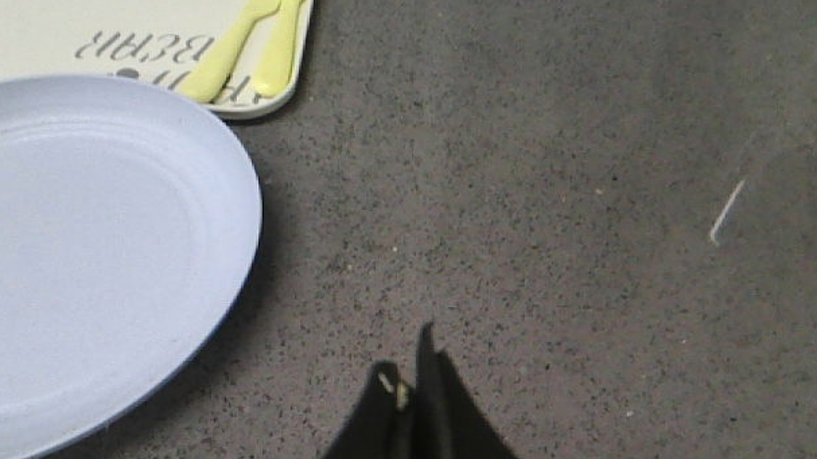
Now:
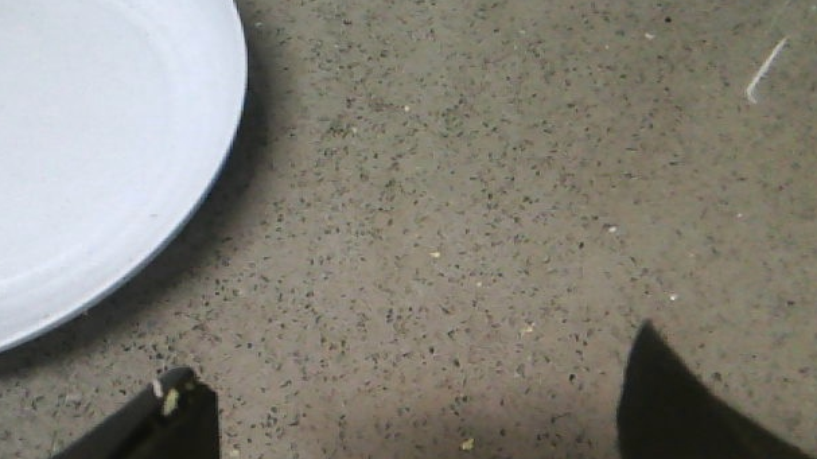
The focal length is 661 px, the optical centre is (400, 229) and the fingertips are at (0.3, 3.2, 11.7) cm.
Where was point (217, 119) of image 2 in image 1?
[233, 258]
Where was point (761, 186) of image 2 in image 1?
[701, 317]
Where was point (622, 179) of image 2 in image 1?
[580, 310]
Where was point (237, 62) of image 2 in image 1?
[252, 211]
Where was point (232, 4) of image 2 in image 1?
[249, 164]
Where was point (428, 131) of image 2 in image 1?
[413, 268]
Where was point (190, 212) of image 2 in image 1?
[207, 336]
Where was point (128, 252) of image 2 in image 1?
[150, 372]
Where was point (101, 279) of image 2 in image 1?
[125, 396]
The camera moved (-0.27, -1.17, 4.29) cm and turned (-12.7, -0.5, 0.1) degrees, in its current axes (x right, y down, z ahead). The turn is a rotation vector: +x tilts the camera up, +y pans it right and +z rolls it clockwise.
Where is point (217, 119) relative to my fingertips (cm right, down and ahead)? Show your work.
Same point in image 1: (233, 258)
Lens distortion: small
With the camera's turn undone = (233, 258) rotated by (12.7, 0.5, -0.1) degrees = (237, 111)
Shift in x = 237 - 217 = 20 px
Pixels from centre = 237 - 400 = -163 px
Depth = (focal length * move right - pixels from centre * move ahead) / shift = (661 * (-0.27) - (-163) * 4.29) / 20 = (-178.47 - (-699.27)) / 20 = 520.8 / 20 = 26.0 cm
Right of the camera = (x - centre x) * depth / focal length = (217 - 400) * 26.0 / 661 = -7.2 cm
Down from the camera = (y - centre y) * depth / focal length = (119 - 229) * 26.0 / 661 = -4.3 cm
From the fingertips = (right, down, depth) - fingertips = (-7.2, -4.3, 26.0) - (0.3, 3.2, 11.7) = (-7.5, -7.5, 14.3) cm
Between the fingers? no
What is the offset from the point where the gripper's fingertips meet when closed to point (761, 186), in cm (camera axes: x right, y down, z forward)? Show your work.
Same point in image 1: (701, 317)
Lens distortion: small
With the camera's turn undone = (701, 317) rotated by (12.7, 0.5, -0.1) degrees = (707, 169)
Shift in x = 707 - 761 = -54 px
Pixels from centre = 707 - 400 = 307 px
Depth = (focal length * move right - pixels from centre * move ahead) / shift = (661 * (-0.27) - 307 * 4.29) / (-54) = (-178.47 - 1317.03) / (-54) = -1495.5 / (-54) = 27.7 cm
Right of the camera ~ 14.9 cm
Down from the camera ~ -1.8 cm
From the fingertips = (right, down, depth) - fingertips = (14.9, -1.8, 27.7) - (0.3, 3.2, 11.7) = (14.6, -5.0, 16.0) cm
Between the fingers? no
